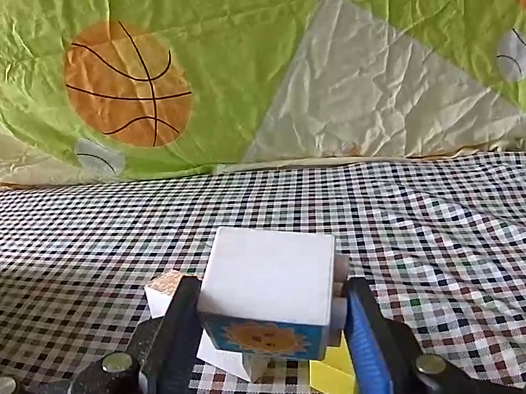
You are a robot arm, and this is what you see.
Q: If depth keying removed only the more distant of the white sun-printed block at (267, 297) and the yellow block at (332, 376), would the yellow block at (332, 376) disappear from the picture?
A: Yes.
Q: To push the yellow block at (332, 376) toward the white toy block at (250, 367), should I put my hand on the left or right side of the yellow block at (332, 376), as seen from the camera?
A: Right.
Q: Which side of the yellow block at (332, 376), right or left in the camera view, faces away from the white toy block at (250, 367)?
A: Right.
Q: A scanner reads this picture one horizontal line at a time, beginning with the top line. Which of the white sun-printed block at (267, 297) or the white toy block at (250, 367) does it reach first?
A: The white sun-printed block.
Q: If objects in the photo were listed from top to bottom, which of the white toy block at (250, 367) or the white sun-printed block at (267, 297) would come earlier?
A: The white sun-printed block.
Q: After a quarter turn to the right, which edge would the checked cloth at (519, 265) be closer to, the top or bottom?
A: Bottom.
